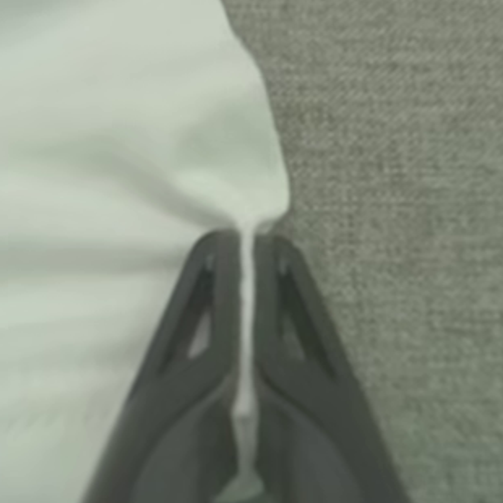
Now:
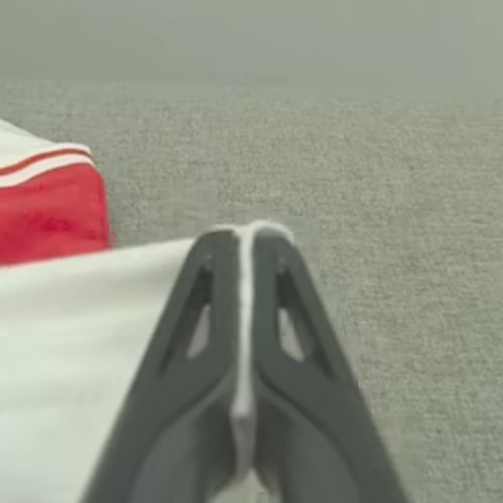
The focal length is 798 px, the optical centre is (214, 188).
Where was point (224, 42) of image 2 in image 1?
out of view
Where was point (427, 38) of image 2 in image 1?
out of view
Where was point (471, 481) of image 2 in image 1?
out of view
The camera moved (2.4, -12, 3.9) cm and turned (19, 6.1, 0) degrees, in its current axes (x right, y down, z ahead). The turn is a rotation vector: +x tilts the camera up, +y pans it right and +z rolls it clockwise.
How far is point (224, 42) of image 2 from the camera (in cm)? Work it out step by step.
Same point in image 1: out of view, so can't triangulate
Depth by eye ≈ 62.7 cm
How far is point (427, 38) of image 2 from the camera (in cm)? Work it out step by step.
Same point in image 1: out of view, so can't triangulate
Depth by eye ≈ 63.5 cm
